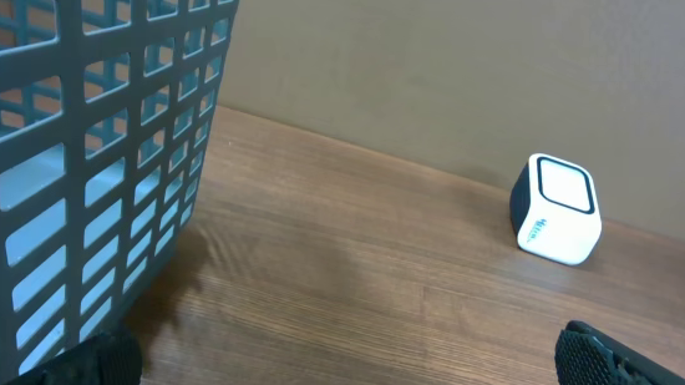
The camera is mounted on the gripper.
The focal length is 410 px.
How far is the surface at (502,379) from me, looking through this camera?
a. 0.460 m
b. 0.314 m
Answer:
b
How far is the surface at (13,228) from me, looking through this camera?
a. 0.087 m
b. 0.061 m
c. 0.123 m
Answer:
c
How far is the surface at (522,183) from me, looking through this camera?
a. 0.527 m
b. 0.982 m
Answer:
a
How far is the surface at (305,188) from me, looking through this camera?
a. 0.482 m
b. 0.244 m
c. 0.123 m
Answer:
a
